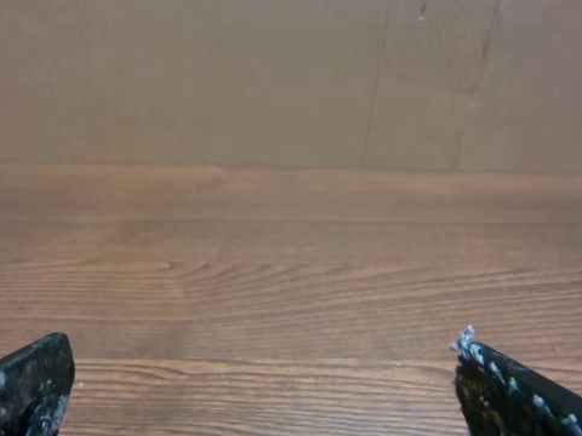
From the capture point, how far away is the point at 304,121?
23.33 inches

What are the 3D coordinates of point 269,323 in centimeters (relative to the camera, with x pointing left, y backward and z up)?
(1.8, -33.2, -8.9)

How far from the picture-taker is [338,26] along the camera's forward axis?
0.53 m

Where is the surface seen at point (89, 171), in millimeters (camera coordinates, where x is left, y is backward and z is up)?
(304, -577, 70)

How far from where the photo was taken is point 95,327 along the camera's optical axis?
1.037 ft

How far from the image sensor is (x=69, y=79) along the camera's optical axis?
1.789 feet

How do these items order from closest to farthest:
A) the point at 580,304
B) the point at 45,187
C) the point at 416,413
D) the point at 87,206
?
the point at 416,413 → the point at 580,304 → the point at 87,206 → the point at 45,187

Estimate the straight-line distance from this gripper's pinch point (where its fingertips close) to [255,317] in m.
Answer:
0.25

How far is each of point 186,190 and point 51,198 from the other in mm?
175

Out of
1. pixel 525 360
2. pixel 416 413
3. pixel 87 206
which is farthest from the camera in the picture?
pixel 87 206

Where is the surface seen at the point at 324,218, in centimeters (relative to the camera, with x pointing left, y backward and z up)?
(-4.0, -48.8, -0.1)

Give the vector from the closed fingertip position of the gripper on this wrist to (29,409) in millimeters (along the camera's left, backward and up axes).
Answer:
(47, 18, -5)

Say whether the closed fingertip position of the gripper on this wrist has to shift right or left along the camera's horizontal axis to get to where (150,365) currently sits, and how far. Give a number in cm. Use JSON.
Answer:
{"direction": "left", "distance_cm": 9.9}

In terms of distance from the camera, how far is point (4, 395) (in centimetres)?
6.8

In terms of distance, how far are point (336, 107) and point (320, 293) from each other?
1.052ft

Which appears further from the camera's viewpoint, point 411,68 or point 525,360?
point 411,68

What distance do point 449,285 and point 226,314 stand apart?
217mm

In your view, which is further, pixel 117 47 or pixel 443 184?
pixel 443 184

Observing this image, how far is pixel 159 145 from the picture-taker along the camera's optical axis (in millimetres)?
598

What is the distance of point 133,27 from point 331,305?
17.62 inches

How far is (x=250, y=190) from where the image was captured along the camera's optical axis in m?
0.55

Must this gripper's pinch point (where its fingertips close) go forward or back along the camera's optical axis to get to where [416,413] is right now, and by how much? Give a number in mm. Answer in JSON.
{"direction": "forward", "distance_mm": 174}

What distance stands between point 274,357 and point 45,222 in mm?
332

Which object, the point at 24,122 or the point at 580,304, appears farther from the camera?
the point at 24,122

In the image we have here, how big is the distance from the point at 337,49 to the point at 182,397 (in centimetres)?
47.4

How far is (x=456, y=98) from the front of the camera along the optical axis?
1.931ft

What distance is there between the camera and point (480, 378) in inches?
3.51
